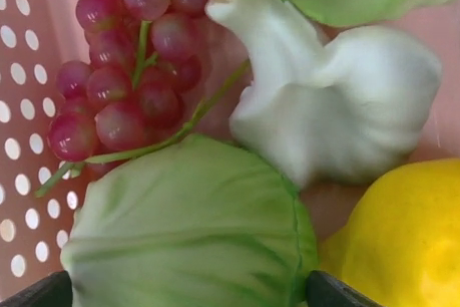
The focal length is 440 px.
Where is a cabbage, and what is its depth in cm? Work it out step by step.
Position in the image: (189, 256)
Opposite edges: (74, 222), (306, 306)
Apparent size = sqrt((306 - 74)^2 + (306 - 222)^2) = 247 px
Actual size ≈ 8.3 cm
Depth = focal length * actual size / apparent size = 440 * 8.3 / 247 = 14.8 cm
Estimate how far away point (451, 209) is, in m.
0.136
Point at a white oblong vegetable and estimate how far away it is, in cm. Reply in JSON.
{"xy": [332, 112], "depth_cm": 16.1}
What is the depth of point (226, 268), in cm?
13.6
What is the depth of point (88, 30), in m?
0.174
